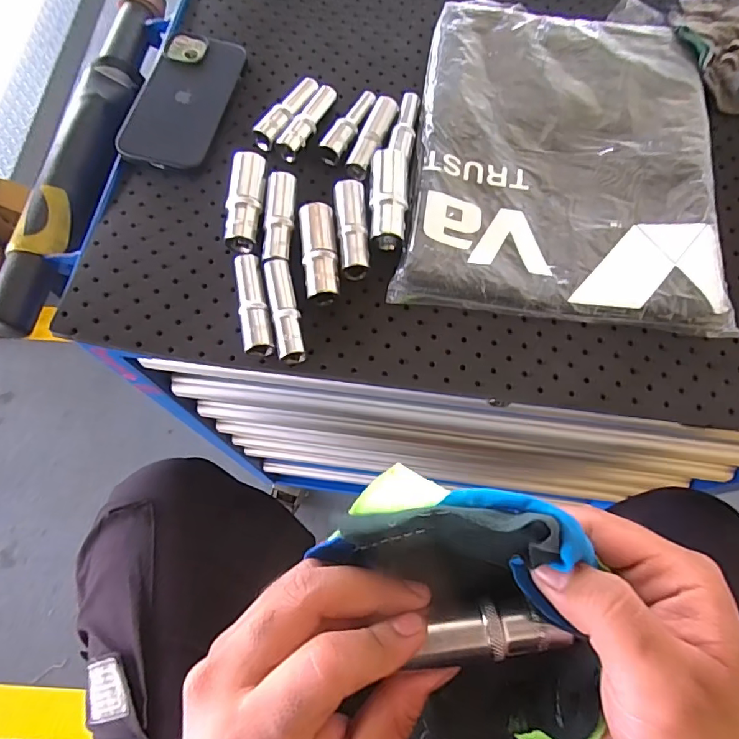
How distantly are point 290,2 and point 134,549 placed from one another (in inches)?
20.99

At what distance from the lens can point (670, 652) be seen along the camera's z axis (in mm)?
161

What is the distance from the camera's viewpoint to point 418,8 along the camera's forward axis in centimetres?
50.0

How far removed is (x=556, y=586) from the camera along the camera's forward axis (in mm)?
186

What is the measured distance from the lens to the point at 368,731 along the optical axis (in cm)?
19.0

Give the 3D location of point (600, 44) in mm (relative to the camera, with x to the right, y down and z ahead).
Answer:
(209, -294, 448)

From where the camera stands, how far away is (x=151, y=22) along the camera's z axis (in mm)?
538

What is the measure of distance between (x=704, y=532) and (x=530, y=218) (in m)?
0.309

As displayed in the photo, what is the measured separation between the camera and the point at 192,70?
45.2 centimetres

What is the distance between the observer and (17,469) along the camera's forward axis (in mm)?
1291

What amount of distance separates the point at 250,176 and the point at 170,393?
23.3 centimetres

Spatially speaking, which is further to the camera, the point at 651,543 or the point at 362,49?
the point at 362,49

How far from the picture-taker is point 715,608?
6.93 inches

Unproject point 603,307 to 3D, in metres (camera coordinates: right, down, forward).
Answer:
(0.171, -0.045, 0.362)

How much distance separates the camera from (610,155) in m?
0.416

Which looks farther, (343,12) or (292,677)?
(343,12)

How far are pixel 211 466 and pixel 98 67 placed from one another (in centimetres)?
40.9

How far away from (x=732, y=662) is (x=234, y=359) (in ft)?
1.033

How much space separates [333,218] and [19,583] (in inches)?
51.95

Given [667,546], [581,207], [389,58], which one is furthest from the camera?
[389,58]

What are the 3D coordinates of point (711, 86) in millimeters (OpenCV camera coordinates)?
(304, -252, 439)

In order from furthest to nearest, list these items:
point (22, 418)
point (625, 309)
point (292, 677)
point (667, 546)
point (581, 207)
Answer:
point (22, 418)
point (581, 207)
point (625, 309)
point (667, 546)
point (292, 677)

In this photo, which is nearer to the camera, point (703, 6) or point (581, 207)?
point (581, 207)
